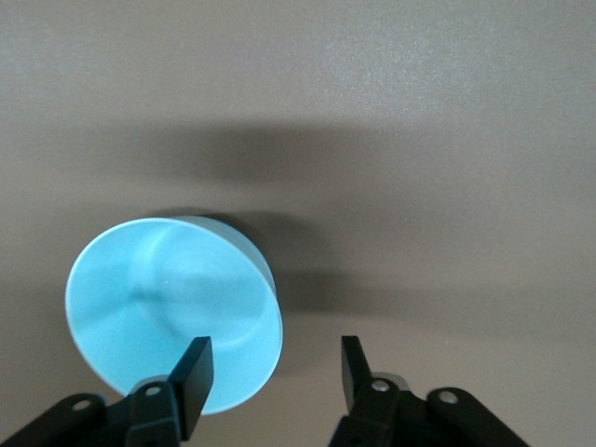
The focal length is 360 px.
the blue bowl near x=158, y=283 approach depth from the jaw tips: 76 mm.
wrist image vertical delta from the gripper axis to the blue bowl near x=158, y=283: Up by 13 mm.
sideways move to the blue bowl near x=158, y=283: Left by 82 mm.
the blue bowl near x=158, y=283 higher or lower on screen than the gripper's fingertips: Higher.
